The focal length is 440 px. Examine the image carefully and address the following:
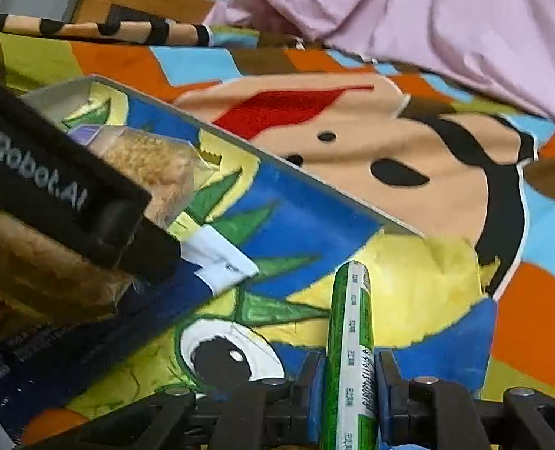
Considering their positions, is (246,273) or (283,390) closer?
(283,390)

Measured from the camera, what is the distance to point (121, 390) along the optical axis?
0.568 ft

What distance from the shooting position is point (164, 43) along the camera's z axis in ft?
1.636

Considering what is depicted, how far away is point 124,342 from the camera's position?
191 millimetres

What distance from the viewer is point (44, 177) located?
2.91 inches

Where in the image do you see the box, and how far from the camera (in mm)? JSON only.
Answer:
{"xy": [250, 157], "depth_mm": 314}

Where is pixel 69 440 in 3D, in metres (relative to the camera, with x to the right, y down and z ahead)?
(-0.039, 0.037, 0.066)

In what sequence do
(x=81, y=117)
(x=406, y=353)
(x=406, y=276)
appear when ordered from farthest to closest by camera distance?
(x=81, y=117) → (x=406, y=276) → (x=406, y=353)

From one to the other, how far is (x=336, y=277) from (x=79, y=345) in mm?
119

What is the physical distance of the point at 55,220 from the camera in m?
0.078

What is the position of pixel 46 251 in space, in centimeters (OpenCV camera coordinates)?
(-7.5, 0.7, 12.8)

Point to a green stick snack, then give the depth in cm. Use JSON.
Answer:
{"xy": [352, 356], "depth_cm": 13.0}

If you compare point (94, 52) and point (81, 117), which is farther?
point (94, 52)

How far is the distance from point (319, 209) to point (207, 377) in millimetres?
147

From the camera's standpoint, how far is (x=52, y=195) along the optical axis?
7.6 cm

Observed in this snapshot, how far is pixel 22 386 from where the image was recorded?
0.494 ft

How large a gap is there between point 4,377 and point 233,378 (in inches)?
4.17

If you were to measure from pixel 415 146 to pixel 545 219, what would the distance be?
0.404 feet

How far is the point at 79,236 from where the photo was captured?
0.082 metres

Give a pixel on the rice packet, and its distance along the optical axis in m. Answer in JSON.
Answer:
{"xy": [149, 169], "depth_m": 0.179}
